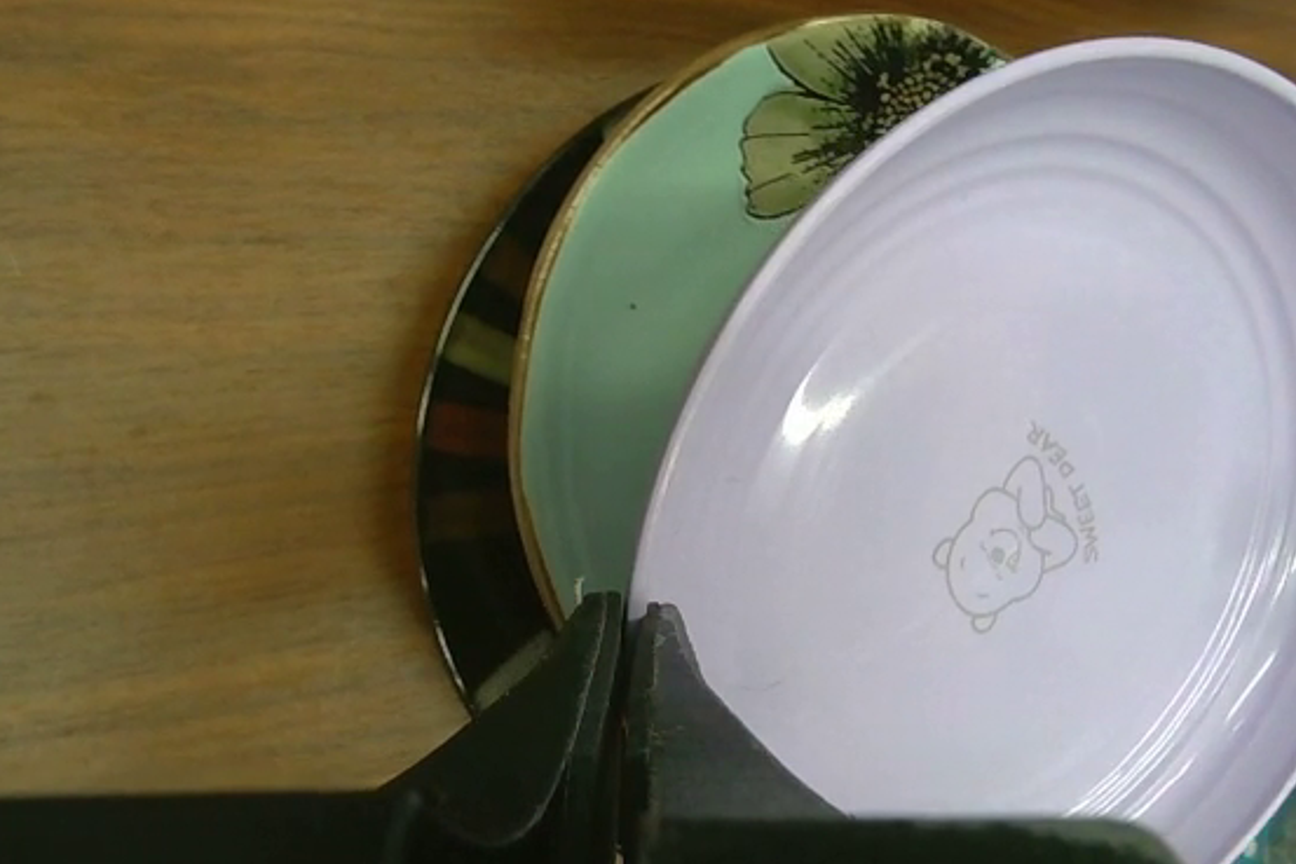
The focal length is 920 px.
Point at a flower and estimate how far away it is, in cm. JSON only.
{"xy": [863, 73], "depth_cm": 21.7}
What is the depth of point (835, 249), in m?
0.15
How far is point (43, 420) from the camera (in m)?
0.20
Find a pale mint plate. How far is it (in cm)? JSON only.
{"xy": [706, 174], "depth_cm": 20.6}
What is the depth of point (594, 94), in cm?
25.4
